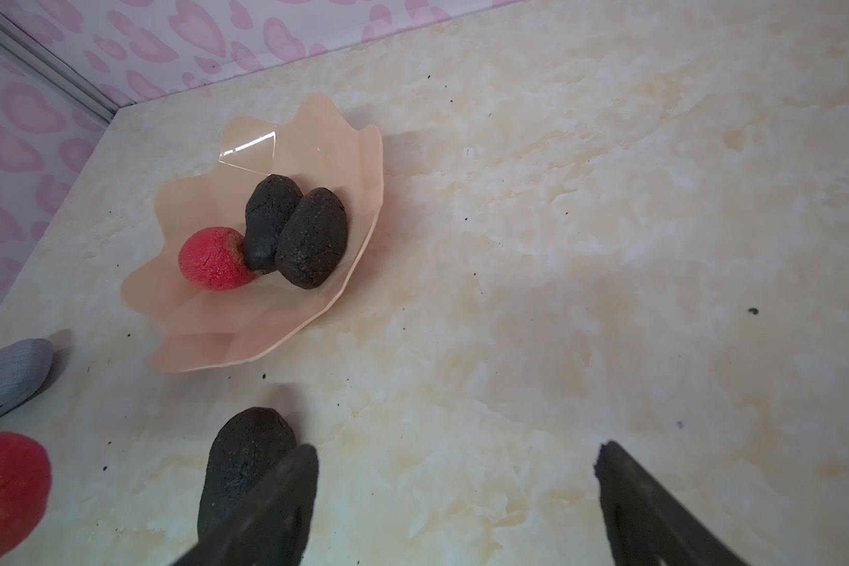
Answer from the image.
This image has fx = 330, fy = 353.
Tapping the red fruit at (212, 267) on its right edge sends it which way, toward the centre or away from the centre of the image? Away from the centre
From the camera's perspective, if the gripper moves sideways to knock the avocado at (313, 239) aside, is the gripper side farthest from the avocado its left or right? Right
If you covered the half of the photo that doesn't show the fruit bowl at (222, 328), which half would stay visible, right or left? Left
